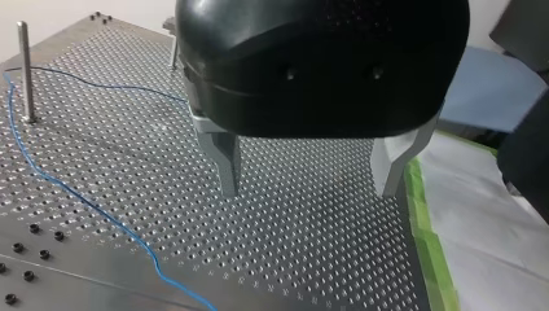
Guess how far the spot at pixel 127,26 is from the lens.
Answer: 982mm
Guess how far the spot at pixel 135,171 is from the lens.
Answer: 600mm
Guess how far the upright post at 25,71 is from the lens.
Answer: 565mm
Guess how far the spot at pixel 277,211 is from the lens.
Answer: 624mm
Guess how far the spot at pixel 53,106 is from the lens.
Answer: 661mm
Guess how far the spot at pixel 88,68 is from the lens.
Answer: 785mm
What's the depth to the spot at pixel 79,136?
Answer: 623mm
If I'm looking through this camera, how far away is the spot at pixel 118,125?
Answer: 672mm
